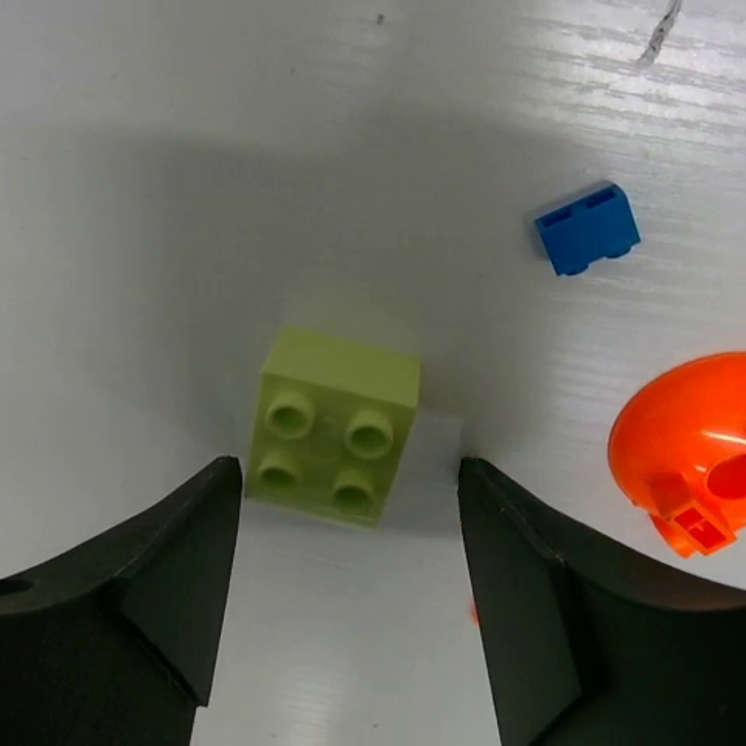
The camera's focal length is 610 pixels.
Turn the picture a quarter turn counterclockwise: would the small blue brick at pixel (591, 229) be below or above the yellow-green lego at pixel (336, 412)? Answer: above
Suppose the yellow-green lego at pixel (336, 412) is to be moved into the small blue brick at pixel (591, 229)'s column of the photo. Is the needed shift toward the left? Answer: no
